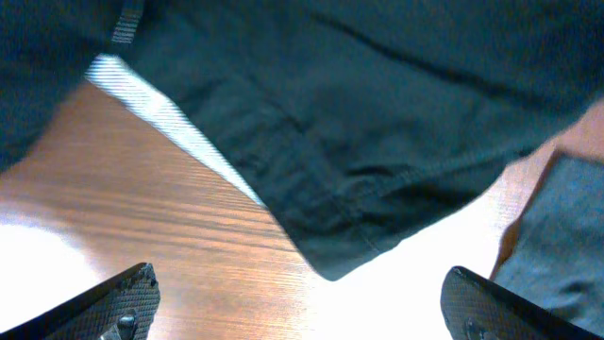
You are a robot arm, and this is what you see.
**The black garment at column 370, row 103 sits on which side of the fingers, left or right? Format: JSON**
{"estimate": "right"}

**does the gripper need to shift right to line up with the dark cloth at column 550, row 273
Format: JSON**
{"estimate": true}

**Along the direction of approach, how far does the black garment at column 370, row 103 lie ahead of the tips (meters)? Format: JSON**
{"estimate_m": 0.120}

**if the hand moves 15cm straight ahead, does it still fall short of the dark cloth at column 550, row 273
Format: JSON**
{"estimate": false}

